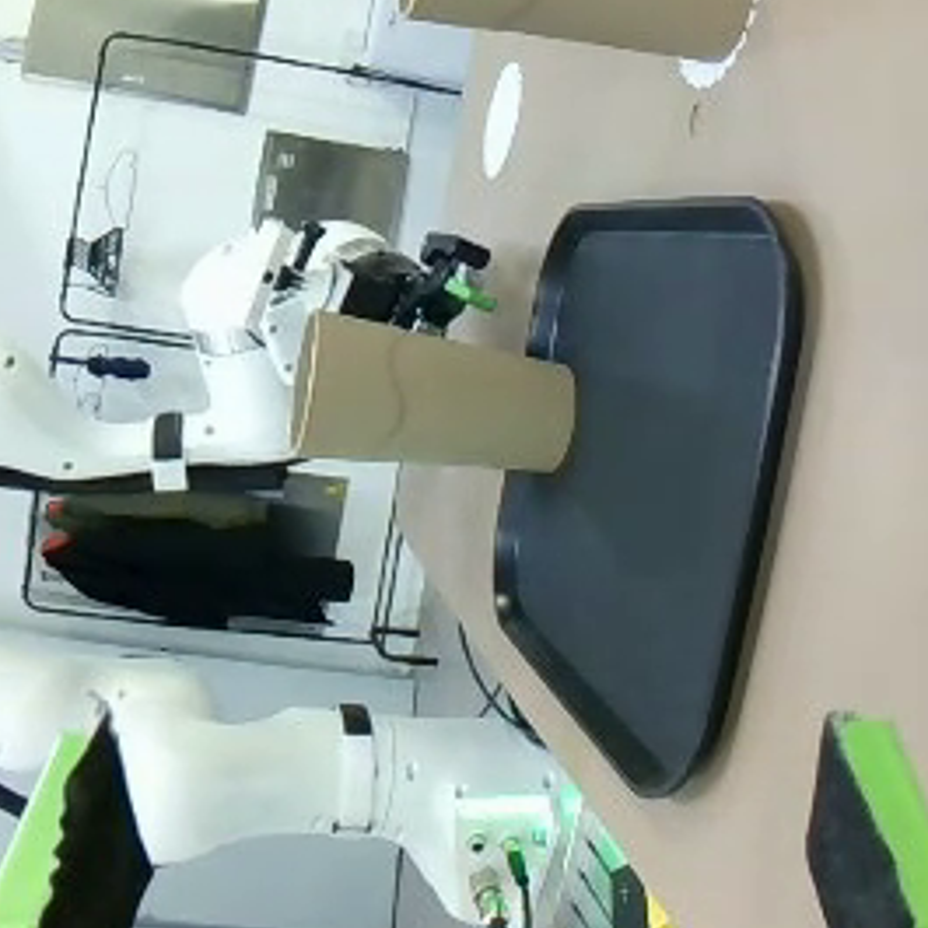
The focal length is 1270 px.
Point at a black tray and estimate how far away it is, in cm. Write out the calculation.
Position in the image: (670, 302)
Edge pixels: (598, 743), (689, 201)
Apparent span = √((689 − 598)² + (743 − 201)²) = 550 px
Physical span ≈ 26.2 cm
Depth = focal length × physical span ÷ apparent span = 1270 × 26.2 ÷ 550 = 60.5 cm
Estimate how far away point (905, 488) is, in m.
0.402
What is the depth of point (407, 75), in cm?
434.9
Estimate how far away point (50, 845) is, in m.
0.115
